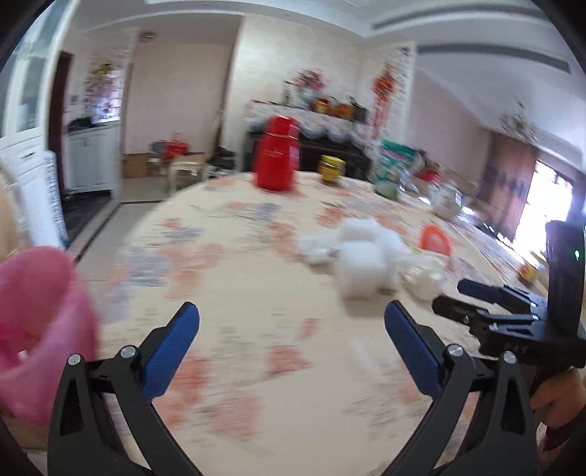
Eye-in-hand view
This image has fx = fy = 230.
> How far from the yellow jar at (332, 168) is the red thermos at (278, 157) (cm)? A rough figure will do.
Close to 28 cm.
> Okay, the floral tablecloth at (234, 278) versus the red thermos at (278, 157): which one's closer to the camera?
The floral tablecloth is closer.
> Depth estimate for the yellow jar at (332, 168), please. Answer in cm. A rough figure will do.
Roughly 85 cm.
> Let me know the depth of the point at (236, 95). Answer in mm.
It's about 2219 mm away.
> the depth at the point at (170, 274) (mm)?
Roughly 277 mm from the viewpoint.
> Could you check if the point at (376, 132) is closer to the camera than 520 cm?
yes
